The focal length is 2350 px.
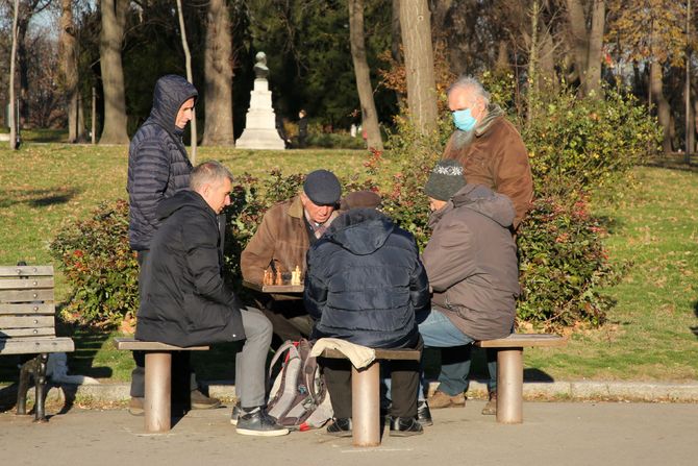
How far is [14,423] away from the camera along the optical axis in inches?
550

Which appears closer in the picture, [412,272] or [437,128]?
[412,272]

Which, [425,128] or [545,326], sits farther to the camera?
[425,128]

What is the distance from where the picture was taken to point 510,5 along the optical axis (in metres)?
69.9

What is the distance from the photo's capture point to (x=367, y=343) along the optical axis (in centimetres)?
1283

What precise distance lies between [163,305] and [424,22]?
21159 millimetres

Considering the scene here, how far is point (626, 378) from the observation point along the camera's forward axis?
56.6 ft

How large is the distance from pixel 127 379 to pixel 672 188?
3664 centimetres

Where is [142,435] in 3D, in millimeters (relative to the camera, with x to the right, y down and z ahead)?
(-1182, 1155, 13430)

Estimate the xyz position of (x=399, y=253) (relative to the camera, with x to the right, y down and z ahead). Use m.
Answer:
(0.28, 0.11, 12.96)

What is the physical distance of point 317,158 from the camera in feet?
186

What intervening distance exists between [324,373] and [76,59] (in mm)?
65025

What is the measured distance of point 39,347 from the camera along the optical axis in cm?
1413

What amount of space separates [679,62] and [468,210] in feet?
212

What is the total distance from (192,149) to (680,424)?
124ft

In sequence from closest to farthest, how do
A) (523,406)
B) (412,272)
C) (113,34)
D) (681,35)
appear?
(412,272), (523,406), (113,34), (681,35)

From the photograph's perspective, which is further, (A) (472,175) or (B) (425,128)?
(B) (425,128)

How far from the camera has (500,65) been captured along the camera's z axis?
229 ft

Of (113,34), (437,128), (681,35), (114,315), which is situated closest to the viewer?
(114,315)

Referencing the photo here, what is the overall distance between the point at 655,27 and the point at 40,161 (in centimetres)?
2881

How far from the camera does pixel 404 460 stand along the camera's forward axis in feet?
40.3

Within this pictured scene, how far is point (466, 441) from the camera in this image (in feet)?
43.4

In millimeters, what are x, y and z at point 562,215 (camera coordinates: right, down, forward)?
(1911, -159, 21078)
